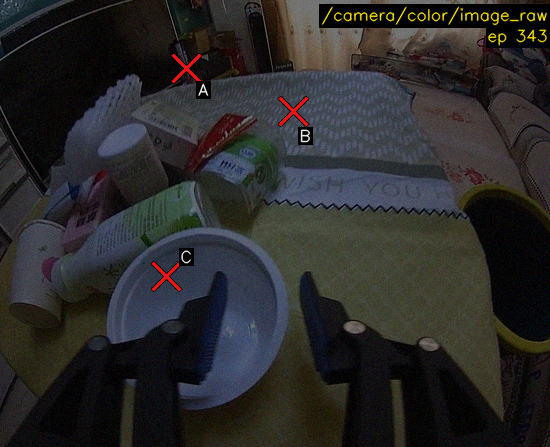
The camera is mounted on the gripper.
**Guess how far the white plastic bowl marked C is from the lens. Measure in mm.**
about 134 millimetres

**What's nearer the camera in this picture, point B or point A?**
point B

